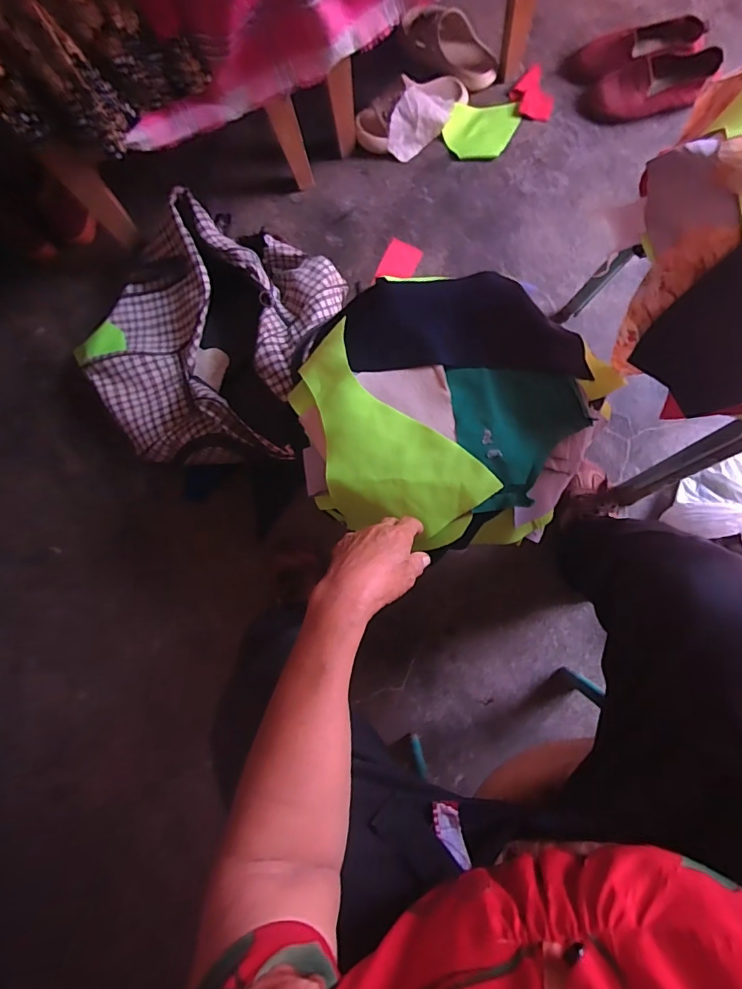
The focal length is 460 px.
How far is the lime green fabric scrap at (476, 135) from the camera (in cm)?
84.7
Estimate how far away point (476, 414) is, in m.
0.492
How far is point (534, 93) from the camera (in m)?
0.845
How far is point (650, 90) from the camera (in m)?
0.776
